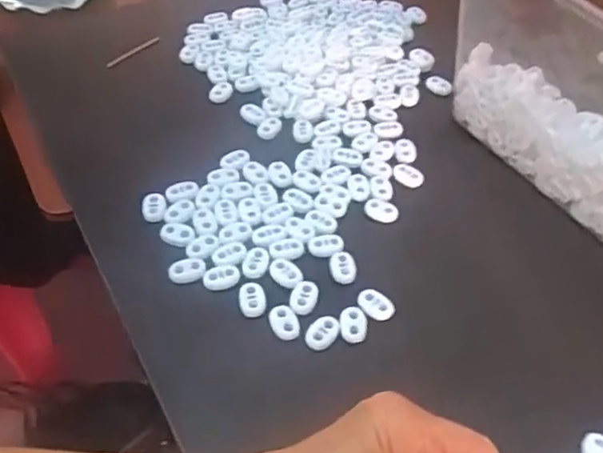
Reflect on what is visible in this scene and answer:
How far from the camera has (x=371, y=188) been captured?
43.8 centimetres

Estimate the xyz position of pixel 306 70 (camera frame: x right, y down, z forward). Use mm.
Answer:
(4, -127, 510)

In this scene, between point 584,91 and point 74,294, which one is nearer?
point 584,91

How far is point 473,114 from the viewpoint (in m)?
0.467

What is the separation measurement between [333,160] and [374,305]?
12.7 cm

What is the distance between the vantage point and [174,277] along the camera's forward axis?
38.2 cm

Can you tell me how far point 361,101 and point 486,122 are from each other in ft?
0.323

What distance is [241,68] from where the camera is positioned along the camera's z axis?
1.707 feet

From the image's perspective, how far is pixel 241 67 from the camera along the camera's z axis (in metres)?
0.520

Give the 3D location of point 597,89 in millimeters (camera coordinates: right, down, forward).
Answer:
(236, -109, 501)

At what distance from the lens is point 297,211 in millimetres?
418

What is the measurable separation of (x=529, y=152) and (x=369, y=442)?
273 mm

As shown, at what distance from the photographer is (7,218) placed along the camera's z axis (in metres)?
0.810

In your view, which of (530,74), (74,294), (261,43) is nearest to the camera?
(530,74)

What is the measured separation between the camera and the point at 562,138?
420 millimetres

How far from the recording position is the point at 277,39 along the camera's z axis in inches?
21.34

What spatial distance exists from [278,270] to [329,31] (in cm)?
26.0

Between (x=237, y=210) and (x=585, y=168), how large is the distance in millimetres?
223

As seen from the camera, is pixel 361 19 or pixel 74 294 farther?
pixel 74 294

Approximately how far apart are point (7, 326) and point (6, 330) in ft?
0.034

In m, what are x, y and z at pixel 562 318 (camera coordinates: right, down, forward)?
(0.201, 0.071, 0.485)

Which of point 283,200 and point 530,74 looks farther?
point 530,74

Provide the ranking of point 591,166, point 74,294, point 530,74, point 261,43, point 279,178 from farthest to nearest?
1. point 74,294
2. point 261,43
3. point 530,74
4. point 279,178
5. point 591,166
